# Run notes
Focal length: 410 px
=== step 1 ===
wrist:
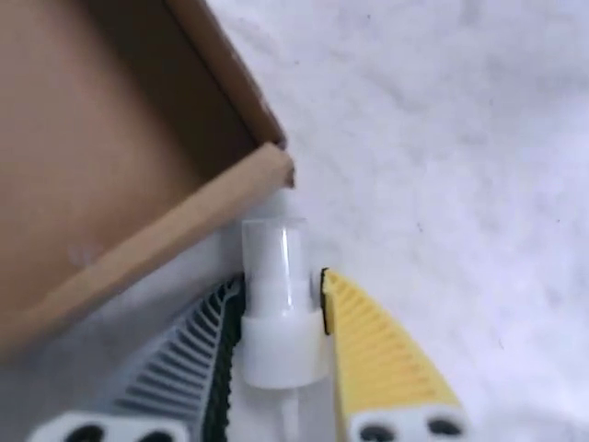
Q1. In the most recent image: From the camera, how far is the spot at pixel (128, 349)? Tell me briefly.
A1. Roughly 12.4 centimeters from the viewpoint.

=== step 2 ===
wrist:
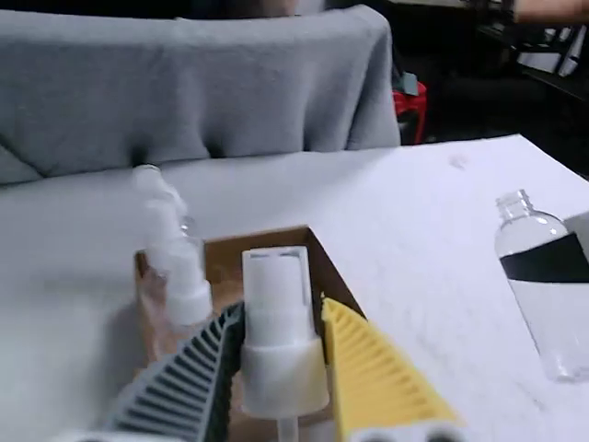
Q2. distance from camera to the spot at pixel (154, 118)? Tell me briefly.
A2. The depth is 44.4 centimeters.

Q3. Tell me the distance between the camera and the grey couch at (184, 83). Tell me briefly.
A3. It's roughly 41.2 centimeters from the lens.

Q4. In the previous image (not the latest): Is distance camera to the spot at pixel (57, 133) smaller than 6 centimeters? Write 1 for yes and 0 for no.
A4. 0

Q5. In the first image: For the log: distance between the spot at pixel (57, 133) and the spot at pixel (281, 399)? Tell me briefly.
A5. 10.3 centimeters

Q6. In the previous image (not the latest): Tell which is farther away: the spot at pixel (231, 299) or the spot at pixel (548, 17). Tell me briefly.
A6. That would be the spot at pixel (548, 17).

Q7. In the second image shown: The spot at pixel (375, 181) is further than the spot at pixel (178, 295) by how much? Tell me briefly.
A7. The spot at pixel (375, 181) is farther by 31.4 centimeters.

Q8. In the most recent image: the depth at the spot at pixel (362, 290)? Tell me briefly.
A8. Somewhere near 39.0 centimeters.

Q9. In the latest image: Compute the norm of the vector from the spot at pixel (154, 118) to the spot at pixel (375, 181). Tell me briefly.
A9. Straight line: 27.3 centimeters.

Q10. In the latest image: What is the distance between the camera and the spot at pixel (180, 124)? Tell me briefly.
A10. 46.2 centimeters.

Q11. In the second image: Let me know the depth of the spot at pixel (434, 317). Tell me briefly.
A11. Depth: 37.6 centimeters.

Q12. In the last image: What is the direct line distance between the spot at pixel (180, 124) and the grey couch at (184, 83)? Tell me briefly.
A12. Close to 6.1 centimeters.

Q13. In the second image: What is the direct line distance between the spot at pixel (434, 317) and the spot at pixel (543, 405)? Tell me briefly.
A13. Best guess: 10.3 centimeters.

